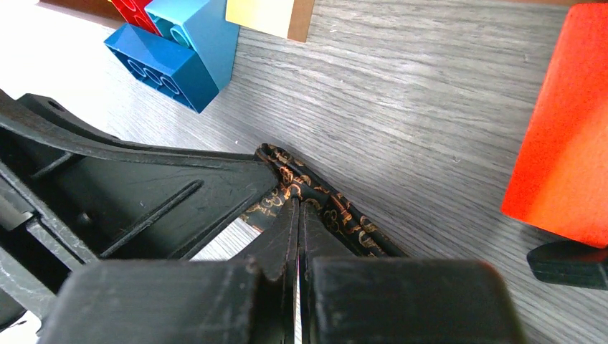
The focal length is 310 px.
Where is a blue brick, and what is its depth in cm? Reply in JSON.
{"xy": [163, 64], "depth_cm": 16.1}
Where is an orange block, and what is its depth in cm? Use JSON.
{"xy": [556, 197], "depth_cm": 8.0}
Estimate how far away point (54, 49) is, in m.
0.390
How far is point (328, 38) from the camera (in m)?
0.137
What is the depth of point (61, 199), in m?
0.121
